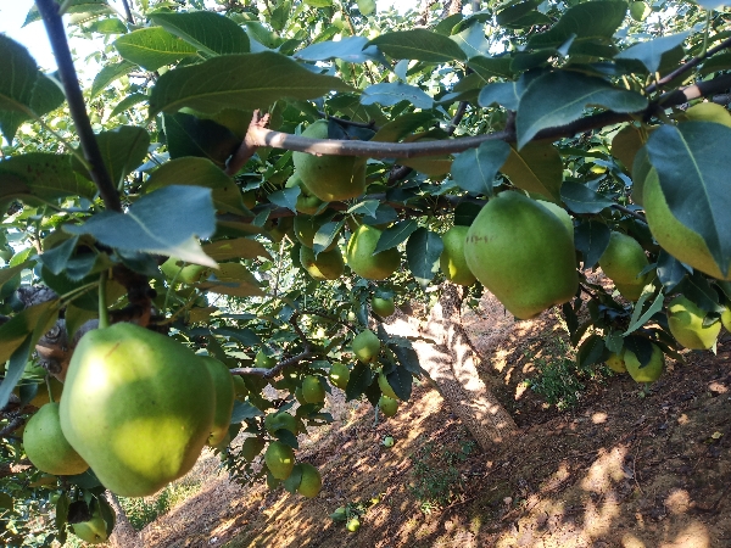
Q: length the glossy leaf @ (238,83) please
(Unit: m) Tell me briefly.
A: It measures roughly 0.121 m.
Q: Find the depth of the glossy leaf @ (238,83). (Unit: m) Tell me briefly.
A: 0.441 m from the camera.
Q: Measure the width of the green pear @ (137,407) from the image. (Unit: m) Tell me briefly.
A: I'd estimate 0.082 m.
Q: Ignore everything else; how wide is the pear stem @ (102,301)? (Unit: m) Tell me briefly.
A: Maybe 0.003 m.
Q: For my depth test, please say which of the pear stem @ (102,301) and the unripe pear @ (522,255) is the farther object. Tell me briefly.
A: It's the unripe pear.
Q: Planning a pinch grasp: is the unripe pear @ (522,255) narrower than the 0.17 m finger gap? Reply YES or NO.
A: YES.
